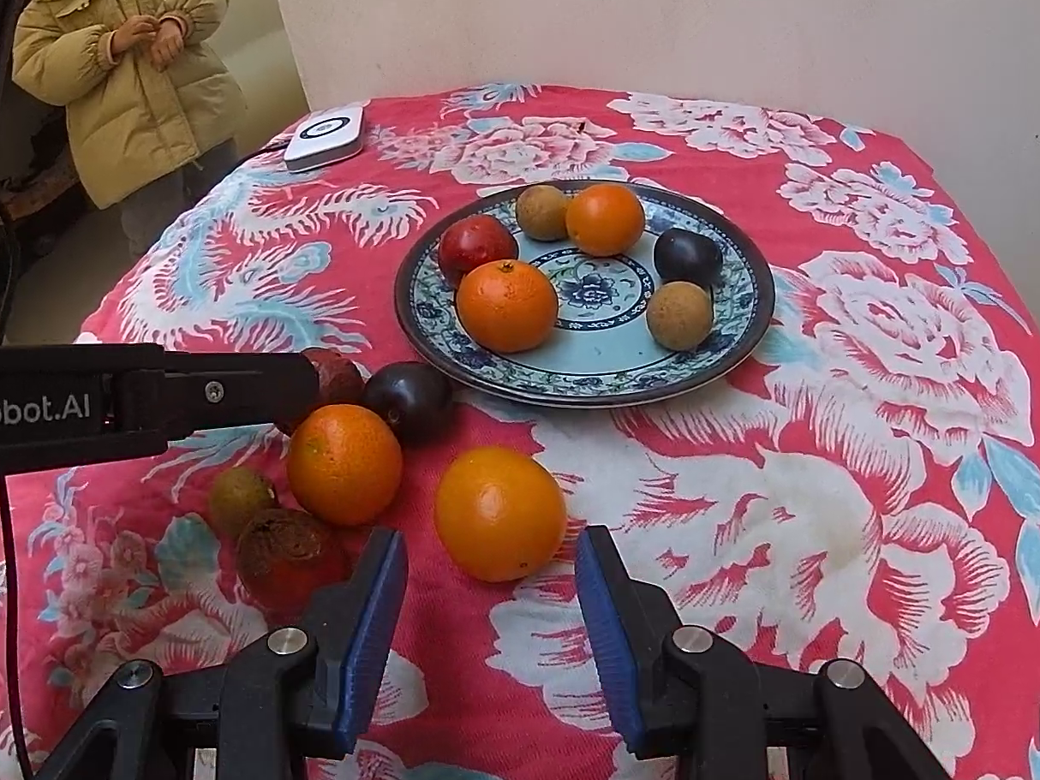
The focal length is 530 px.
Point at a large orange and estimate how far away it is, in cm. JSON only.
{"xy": [504, 302], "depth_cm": 16.8}
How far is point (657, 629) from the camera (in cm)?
8.4
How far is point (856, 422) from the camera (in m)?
0.150
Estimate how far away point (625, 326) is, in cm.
18.7
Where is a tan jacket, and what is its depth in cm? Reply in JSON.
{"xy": [138, 125], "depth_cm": 63.3}
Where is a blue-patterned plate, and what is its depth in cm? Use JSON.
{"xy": [600, 360], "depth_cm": 17.7}
